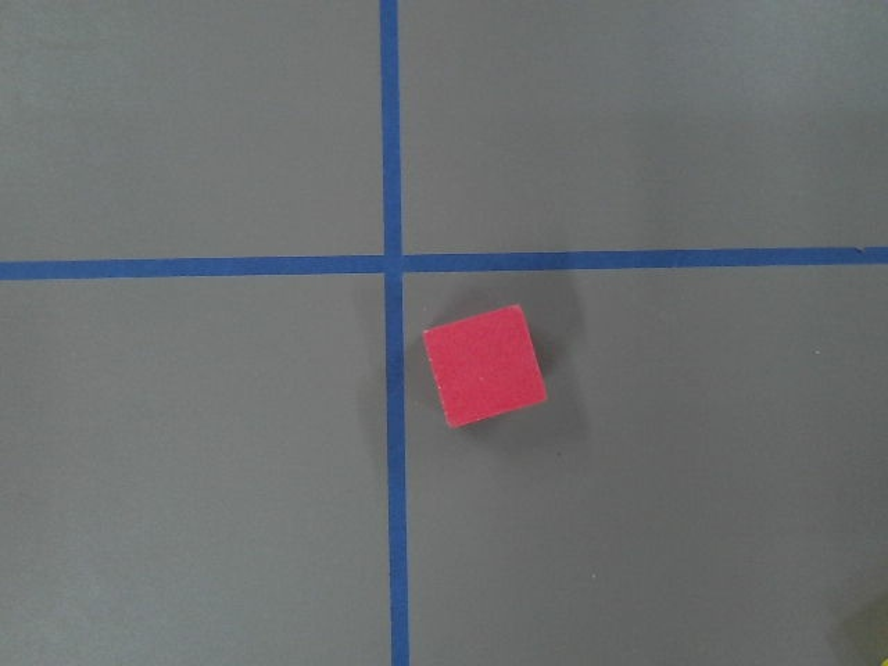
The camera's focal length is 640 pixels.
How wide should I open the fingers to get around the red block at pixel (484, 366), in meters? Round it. 0.05 m
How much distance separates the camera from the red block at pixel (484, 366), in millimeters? 308 mm
